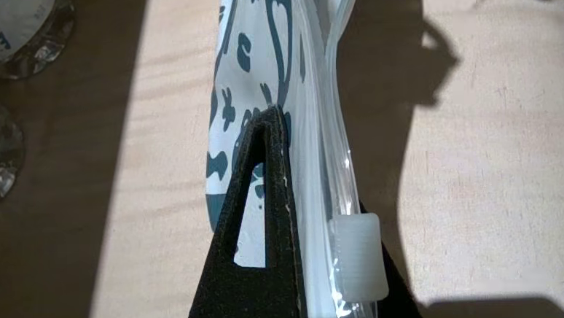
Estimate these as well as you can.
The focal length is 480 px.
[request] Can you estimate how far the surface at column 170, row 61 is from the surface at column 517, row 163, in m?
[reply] Somewhere around 0.165 metres.
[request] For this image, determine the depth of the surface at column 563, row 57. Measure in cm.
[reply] Approximately 19.1 centimetres.
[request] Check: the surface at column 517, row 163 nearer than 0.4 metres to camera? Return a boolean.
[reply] True
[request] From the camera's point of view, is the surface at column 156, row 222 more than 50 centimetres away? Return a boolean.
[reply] False
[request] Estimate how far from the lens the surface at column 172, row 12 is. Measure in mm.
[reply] Close to 256 millimetres.
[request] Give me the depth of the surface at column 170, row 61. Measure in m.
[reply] 0.243 metres from the camera.
